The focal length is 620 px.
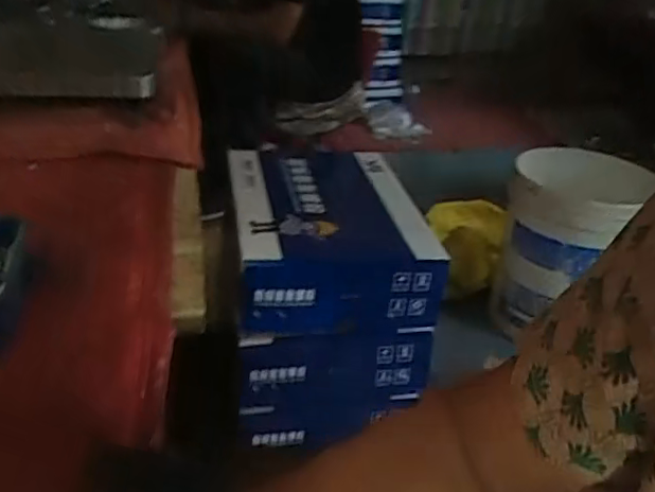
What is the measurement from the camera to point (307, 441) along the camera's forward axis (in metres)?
0.968

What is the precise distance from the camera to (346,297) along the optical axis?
2.796ft

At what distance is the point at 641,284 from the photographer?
25.7 centimetres

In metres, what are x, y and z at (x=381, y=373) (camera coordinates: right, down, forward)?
(0.080, 0.191, 0.932)

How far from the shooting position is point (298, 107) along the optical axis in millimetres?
1614

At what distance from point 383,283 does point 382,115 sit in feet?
6.025

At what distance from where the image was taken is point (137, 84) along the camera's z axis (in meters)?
0.982

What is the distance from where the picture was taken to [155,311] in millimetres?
540

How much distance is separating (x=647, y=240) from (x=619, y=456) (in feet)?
0.331

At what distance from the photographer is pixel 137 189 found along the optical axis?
28.13 inches

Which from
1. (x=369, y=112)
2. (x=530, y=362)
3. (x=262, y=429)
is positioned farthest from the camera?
(x=369, y=112)

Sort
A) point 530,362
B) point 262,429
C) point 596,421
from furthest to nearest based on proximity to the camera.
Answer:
point 262,429 > point 530,362 > point 596,421

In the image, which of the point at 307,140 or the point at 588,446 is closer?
the point at 588,446

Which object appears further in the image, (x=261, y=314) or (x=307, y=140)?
(x=307, y=140)

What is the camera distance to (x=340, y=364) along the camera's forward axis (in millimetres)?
910

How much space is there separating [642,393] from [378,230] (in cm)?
67.4

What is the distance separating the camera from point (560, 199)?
1325 millimetres

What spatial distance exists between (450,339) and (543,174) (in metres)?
0.395

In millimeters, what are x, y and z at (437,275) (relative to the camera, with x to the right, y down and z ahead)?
(153, 41, 867)

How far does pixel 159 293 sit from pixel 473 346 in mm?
931

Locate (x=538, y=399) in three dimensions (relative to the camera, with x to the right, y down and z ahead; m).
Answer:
(0.107, 0.077, 0.315)

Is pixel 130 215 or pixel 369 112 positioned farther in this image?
pixel 369 112

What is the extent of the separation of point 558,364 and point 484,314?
3.485 ft
